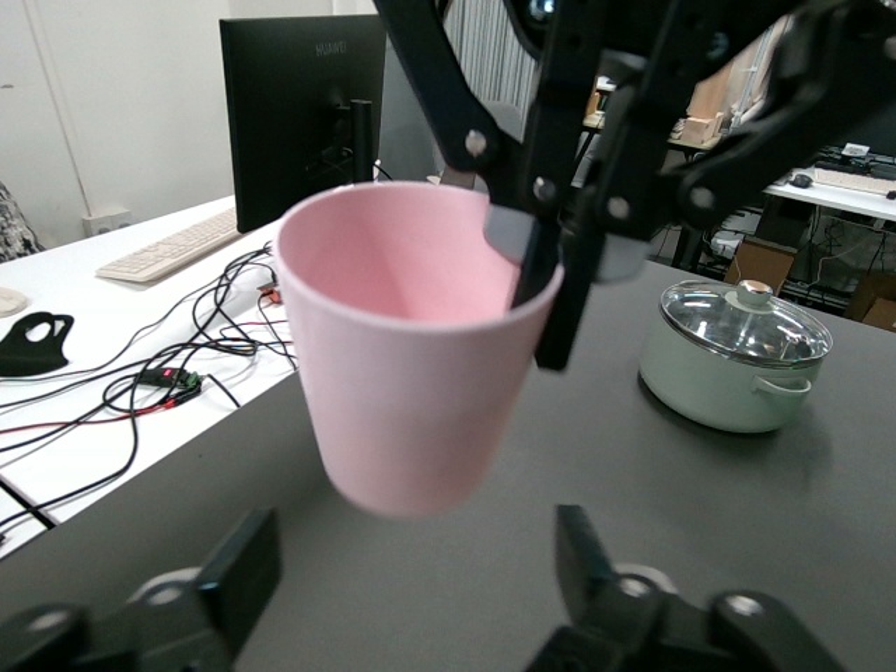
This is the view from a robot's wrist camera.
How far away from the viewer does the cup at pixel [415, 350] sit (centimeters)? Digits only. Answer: 13.8
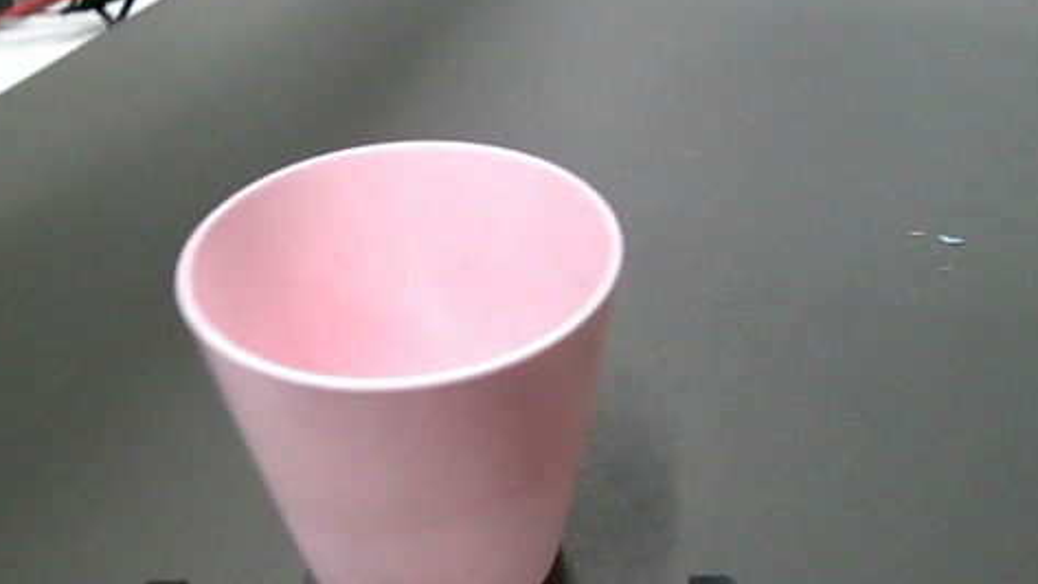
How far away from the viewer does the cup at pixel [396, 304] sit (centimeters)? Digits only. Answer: 19.3
